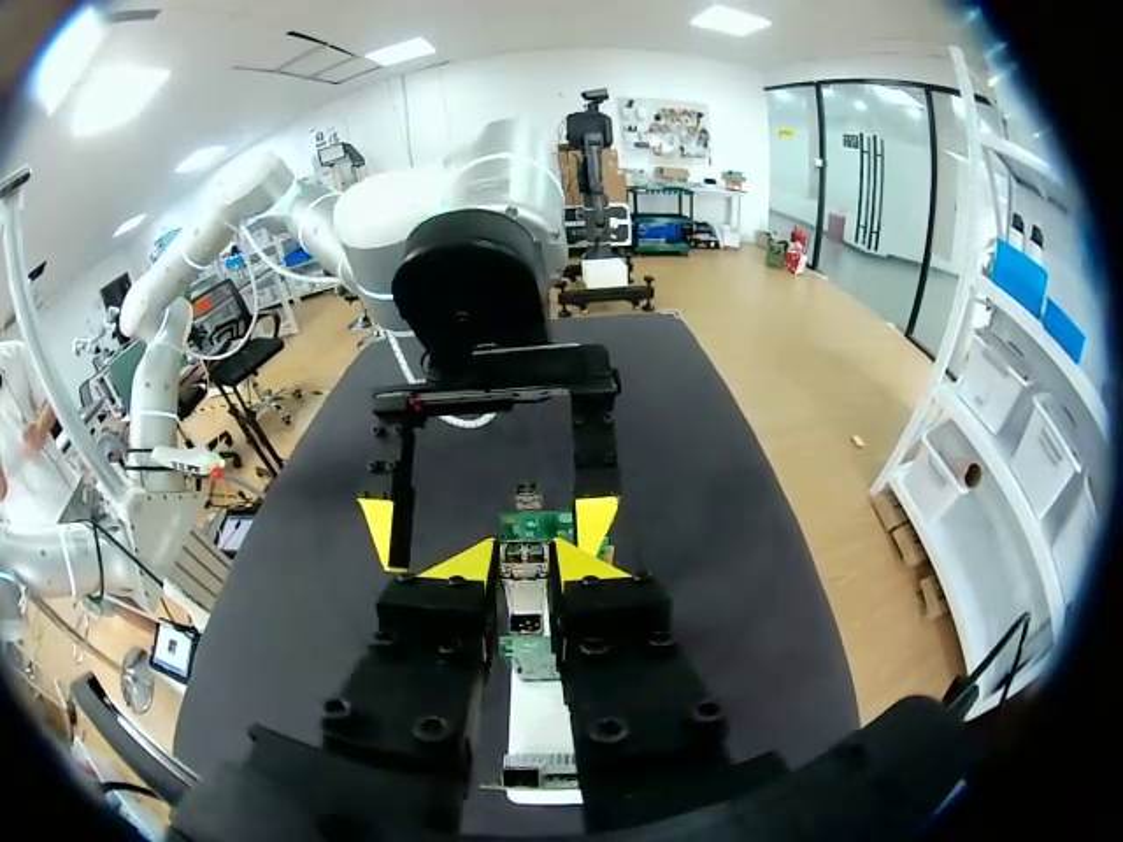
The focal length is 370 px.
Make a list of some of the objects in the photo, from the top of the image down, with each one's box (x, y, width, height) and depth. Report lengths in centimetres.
- cardboard box: [654, 167, 36, 15], 339.7 cm
- white plastic bin: [719, 225, 23, 24], 358.6 cm

